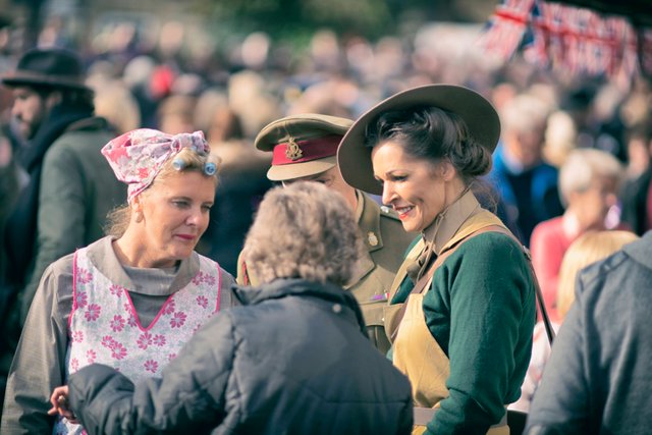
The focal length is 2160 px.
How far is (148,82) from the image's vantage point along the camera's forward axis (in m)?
33.5

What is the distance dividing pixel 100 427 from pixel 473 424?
4.81 ft

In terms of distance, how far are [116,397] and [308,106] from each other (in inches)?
547

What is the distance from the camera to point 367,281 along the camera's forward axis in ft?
29.0

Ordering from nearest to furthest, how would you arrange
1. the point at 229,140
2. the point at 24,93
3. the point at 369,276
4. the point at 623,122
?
the point at 369,276, the point at 24,93, the point at 229,140, the point at 623,122

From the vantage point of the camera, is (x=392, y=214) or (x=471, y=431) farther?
(x=392, y=214)

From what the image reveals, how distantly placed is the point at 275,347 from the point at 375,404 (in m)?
0.37

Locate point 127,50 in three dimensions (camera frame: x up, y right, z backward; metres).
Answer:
(3.13, -3.71, -40.53)

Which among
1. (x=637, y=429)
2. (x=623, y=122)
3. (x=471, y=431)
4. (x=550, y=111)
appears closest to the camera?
(x=637, y=429)

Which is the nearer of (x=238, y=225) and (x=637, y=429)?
(x=637, y=429)

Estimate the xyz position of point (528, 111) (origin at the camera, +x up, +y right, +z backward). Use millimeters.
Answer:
(879, 1677, -17937)

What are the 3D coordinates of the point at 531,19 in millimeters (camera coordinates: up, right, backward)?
(1263, 1312, -13820)

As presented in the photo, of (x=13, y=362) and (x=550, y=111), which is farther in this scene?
(x=550, y=111)

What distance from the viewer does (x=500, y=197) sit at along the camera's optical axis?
8.24 metres

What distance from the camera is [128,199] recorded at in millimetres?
7531

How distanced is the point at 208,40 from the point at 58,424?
49.7m

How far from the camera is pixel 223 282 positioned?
7.63 m

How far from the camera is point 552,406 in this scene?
580 cm

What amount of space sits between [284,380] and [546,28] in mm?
8854

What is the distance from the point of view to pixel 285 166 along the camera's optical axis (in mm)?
9172

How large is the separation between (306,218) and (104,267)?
148 cm

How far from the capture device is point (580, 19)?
1498 cm

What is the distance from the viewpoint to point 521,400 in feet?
33.1
